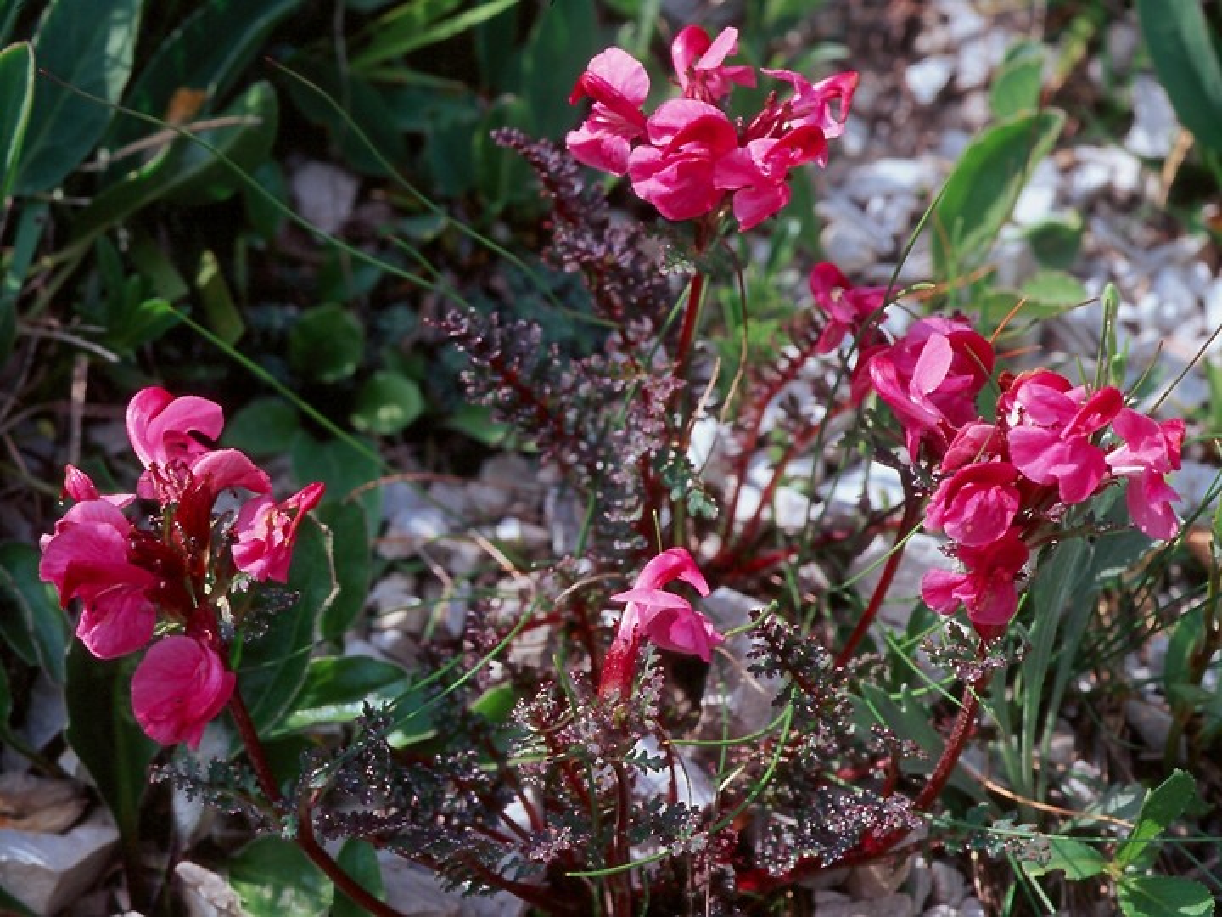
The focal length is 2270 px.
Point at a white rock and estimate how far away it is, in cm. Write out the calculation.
Pixel: (1151, 119)
Opposite edges: (1146, 73), (1154, 158)
Apparent size = sqrt((1154 - 1146)**2 + (158 - 73)**2) = 85 px
Actual size ~ 2.1 cm
Depth = focal length * actual size / apparent size = 2270 * 2.1 / 85 = 56.1 cm
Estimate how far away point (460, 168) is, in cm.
50.2
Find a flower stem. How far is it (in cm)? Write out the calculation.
Pixel: (302, 815)
Opposite edges: (229, 698), (377, 916)
Apparent size = sqrt((377 - 229)**2 + (916 - 698)**2) = 263 px
Actual size ~ 4.0 cm
Depth = focal length * actual size / apparent size = 2270 * 4.0 / 263 = 34.5 cm
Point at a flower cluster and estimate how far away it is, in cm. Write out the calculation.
Pixel: (1005, 452)
Opposite edges: (812, 286), (1171, 537)
Apparent size = sqrt((1171 - 812)**2 + (537 - 286)**2) = 438 px
Actual size ~ 6.3 cm
Depth = focal length * actual size / apparent size = 2270 * 6.3 / 438 = 32.7 cm
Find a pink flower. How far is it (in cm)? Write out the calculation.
Pixel: (100, 578)
Opposite edges: (73, 506), (128, 652)
Apparent size = sqrt((128 - 73)**2 + (652 - 506)**2) = 156 px
Actual size ~ 2.1 cm
Depth = focal length * actual size / apparent size = 2270 * 2.1 / 156 = 30.6 cm
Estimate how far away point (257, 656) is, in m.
0.40
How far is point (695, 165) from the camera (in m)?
0.34
